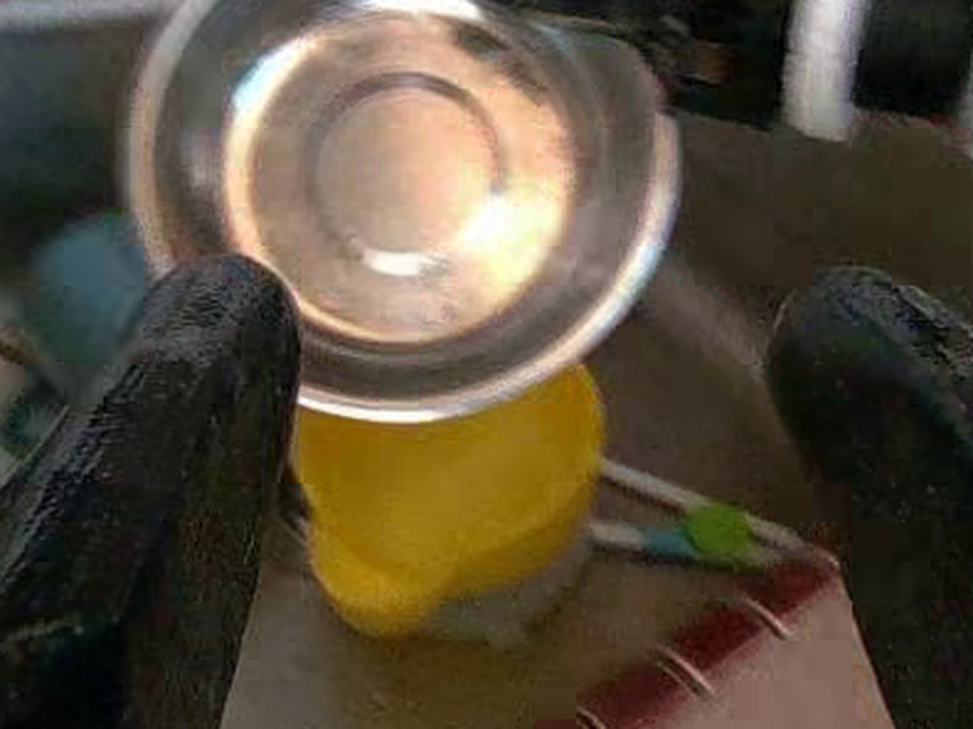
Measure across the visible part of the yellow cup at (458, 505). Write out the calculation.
Actual span ≈ 9.1 cm
Endpoints: (309, 529), (593, 484)
Apparent span = sqrt((593 - 309)^2 + (529 - 484)^2) = 288 px
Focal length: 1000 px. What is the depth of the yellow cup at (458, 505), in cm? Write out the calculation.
Depth = focal length * actual span / apparent span = 1000 * 9.1 / 288 = 31.6 cm
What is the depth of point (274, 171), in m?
0.283
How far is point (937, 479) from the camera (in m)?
0.072
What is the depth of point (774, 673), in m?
0.170
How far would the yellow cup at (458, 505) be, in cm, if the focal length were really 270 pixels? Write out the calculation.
Depth = focal length * actual span / apparent span = 270 * 9.1 / 288 = 8.5 cm
